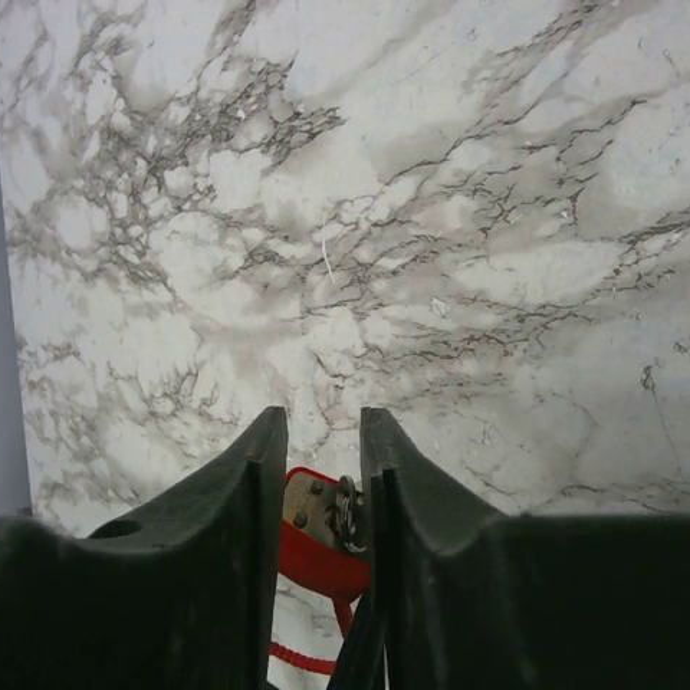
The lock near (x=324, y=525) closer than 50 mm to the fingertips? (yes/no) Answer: yes
